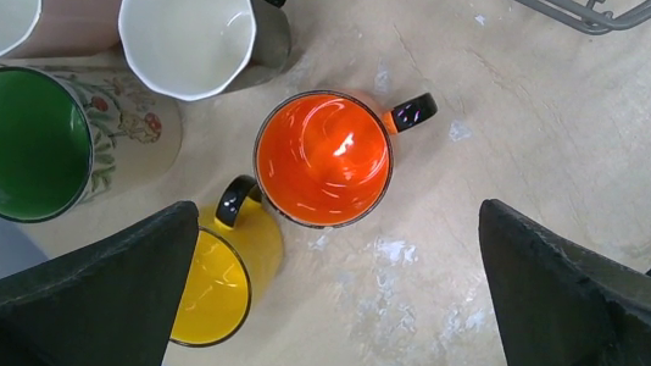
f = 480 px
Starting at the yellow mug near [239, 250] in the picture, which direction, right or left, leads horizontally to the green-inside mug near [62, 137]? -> left
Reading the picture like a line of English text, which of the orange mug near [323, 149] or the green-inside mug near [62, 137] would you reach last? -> the orange mug
